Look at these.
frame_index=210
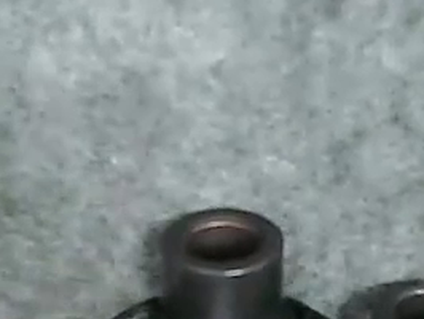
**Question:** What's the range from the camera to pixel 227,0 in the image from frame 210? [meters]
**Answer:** 0.097 meters.

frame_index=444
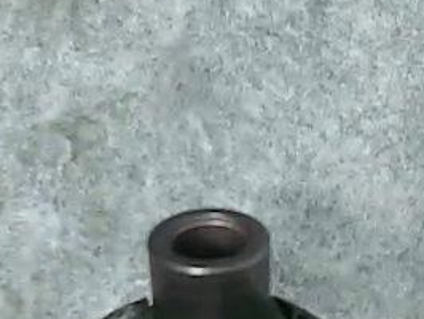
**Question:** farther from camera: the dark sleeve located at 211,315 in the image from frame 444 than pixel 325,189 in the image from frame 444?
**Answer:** Nope.

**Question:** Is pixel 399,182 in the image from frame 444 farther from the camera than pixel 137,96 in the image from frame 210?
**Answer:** Yep.

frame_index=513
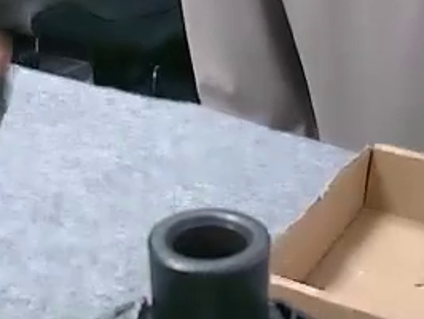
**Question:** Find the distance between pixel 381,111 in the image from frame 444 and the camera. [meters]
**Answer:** 0.178 meters.

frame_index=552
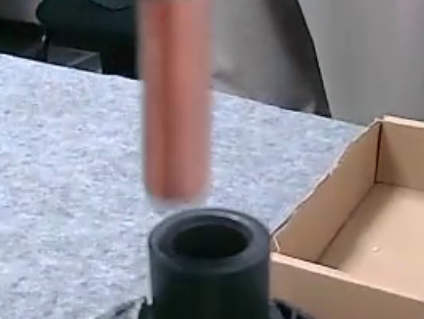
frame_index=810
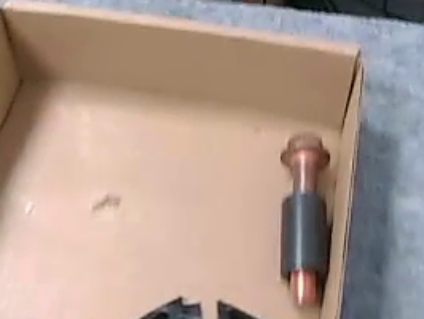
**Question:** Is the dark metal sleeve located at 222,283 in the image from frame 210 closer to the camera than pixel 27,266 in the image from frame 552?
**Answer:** Yep.

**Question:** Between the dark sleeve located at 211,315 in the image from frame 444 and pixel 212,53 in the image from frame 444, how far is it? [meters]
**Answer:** 0.078 meters.

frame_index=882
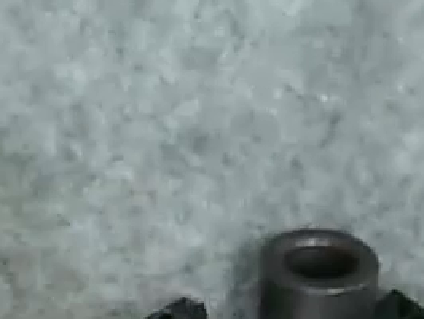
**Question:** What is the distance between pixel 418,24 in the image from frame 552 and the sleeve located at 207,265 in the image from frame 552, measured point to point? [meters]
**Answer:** 0.756 meters.

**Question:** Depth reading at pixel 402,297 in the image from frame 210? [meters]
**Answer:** 0.109 meters.

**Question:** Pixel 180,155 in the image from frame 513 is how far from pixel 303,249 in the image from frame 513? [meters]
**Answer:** 0.158 meters.

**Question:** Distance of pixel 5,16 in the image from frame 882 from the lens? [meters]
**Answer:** 0.103 meters.

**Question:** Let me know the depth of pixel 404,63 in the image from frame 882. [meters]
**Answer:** 0.100 meters.

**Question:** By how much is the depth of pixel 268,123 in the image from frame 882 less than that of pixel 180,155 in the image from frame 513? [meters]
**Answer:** 0.386 meters.

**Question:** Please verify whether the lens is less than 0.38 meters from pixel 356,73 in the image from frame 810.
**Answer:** Yep.

